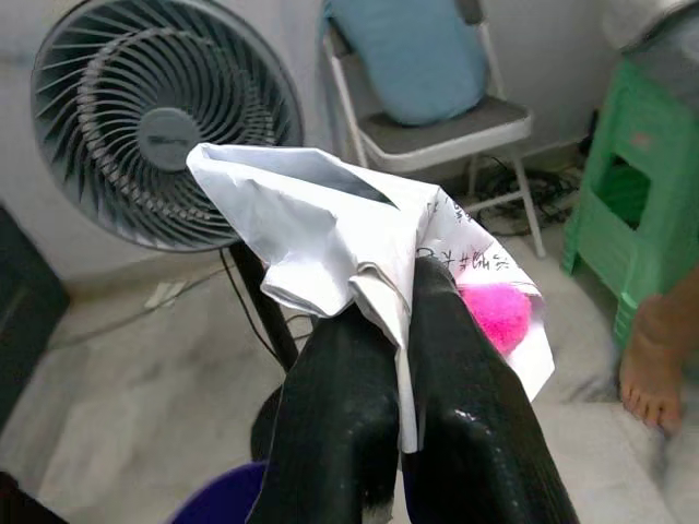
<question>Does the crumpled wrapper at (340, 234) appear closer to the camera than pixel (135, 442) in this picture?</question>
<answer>Yes</answer>
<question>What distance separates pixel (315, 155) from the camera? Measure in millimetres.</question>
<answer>94</answer>
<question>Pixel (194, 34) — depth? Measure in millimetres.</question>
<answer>406</answer>
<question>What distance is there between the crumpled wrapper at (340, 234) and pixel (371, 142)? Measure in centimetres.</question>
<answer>102.1</answer>
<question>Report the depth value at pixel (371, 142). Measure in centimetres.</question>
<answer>105.4</answer>
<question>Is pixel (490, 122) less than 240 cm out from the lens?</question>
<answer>Yes</answer>
